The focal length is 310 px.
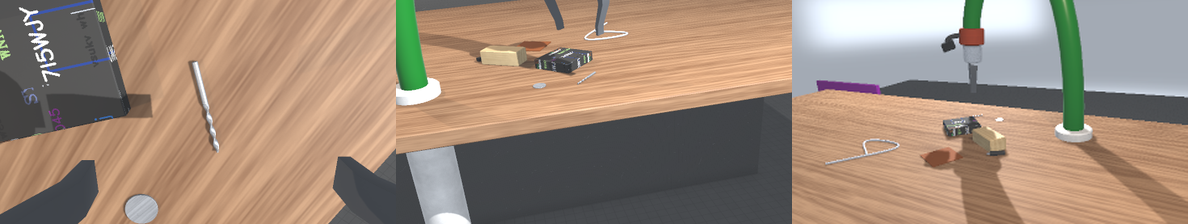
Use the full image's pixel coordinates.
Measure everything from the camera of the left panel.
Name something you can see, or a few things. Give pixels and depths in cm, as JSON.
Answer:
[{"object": "coin", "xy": [142, 208], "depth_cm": 23.1}, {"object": "box", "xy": [35, 49], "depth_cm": 18.1}]

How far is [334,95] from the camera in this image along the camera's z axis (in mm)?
219

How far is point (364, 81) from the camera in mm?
217

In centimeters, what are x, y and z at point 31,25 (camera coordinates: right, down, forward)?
(-9.4, -4.8, 17.7)

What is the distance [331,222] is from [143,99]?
139.2 centimetres

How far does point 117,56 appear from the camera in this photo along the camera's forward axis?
0.670 feet

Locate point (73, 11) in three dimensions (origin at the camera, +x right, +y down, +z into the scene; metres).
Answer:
(-0.069, -0.056, 0.177)

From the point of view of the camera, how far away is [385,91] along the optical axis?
0.22 metres

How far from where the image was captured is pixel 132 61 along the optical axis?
206 mm

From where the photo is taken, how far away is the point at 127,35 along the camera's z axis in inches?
7.93

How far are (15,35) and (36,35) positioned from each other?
0.01 meters

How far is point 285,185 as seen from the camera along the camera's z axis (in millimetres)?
235

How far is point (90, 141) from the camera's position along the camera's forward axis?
0.713 feet
